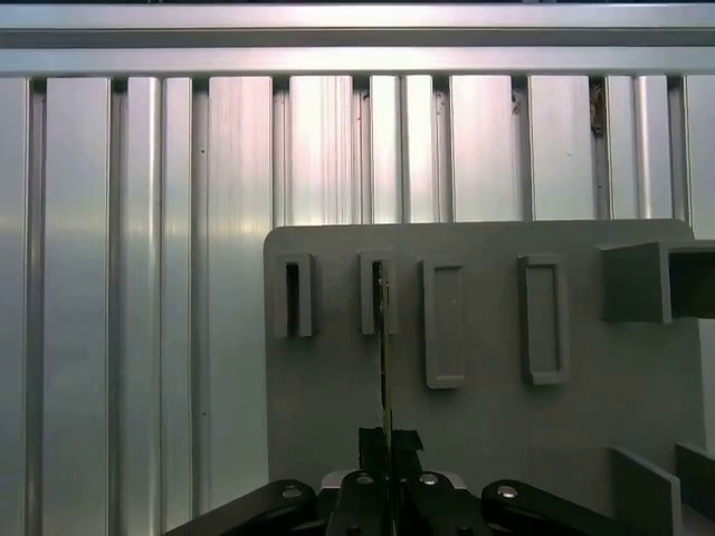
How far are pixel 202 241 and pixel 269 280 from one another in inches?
1.57

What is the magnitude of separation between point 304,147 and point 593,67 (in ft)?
0.50

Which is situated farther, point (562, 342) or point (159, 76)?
point (159, 76)

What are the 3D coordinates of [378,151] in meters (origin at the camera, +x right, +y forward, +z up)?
(0.011, 0.219, 0.061)

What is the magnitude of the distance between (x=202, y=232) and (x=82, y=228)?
0.194 ft

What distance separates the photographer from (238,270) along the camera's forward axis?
215mm

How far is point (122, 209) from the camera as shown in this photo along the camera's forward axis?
218mm

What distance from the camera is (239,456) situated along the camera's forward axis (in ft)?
0.69

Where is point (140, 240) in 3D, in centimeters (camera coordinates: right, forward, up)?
(-10.6, 21.6, 1.7)

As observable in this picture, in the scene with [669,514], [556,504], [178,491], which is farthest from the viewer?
[178,491]

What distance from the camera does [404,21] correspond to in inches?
8.63

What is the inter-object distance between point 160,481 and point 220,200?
0.457ft

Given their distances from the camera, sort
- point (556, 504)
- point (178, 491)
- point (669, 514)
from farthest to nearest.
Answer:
point (178, 491)
point (669, 514)
point (556, 504)

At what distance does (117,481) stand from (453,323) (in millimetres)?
177

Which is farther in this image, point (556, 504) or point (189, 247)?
point (189, 247)

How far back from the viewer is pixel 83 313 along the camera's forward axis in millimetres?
213

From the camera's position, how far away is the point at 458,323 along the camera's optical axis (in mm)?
199

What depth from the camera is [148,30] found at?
0.714 feet

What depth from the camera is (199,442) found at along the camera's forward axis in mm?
213

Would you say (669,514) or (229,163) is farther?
(229,163)

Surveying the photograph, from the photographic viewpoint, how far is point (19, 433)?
209mm

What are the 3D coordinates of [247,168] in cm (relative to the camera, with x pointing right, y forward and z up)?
(-5.3, 21.8, 5.2)
